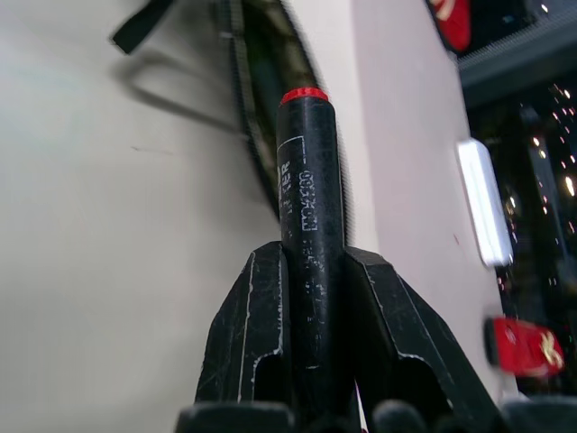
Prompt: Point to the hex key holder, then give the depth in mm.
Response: I don't see any hex key holder in this image.

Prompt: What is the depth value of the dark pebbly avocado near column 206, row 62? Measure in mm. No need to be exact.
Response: I don't see the dark pebbly avocado anywhere in the frame.

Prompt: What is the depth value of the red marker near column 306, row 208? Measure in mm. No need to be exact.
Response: 92 millimetres

